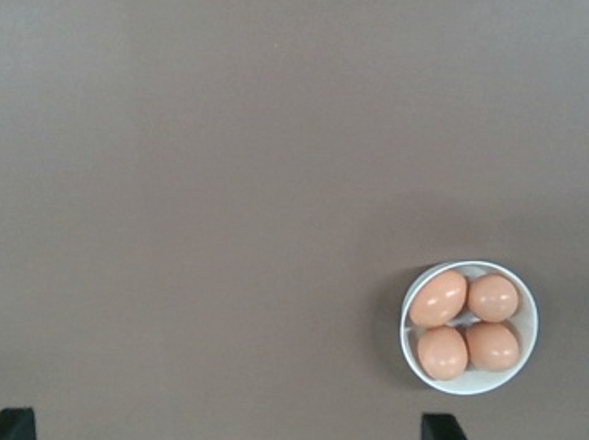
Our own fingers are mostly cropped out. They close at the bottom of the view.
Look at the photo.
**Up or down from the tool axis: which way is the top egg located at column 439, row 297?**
Down.

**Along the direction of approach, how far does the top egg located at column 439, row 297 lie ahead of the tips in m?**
0.380 metres.

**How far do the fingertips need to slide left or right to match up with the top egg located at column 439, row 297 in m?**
0.151 metres right.

